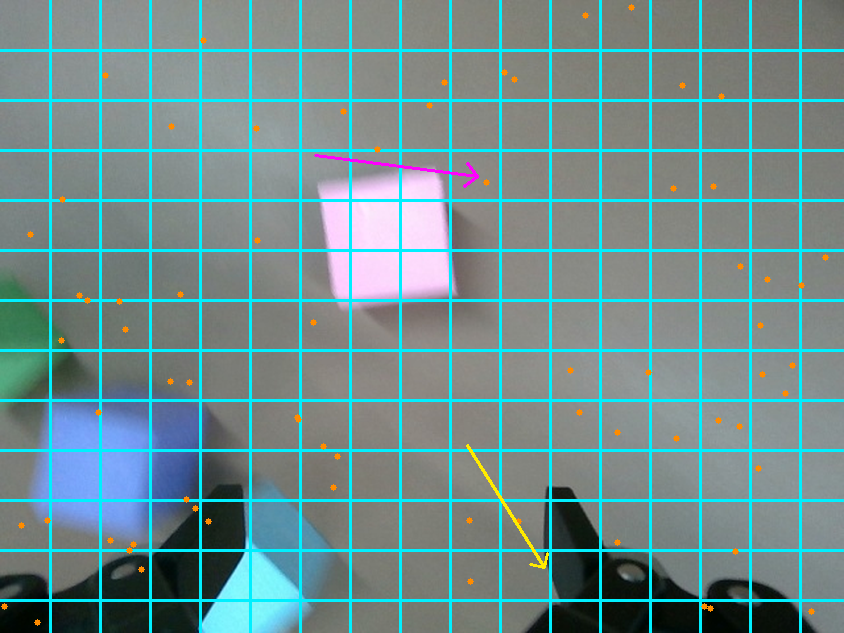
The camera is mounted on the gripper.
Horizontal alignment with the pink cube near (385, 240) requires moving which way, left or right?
Left

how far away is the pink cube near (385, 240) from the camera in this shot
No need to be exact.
27 cm

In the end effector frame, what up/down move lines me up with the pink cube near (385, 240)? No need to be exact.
10 cm up

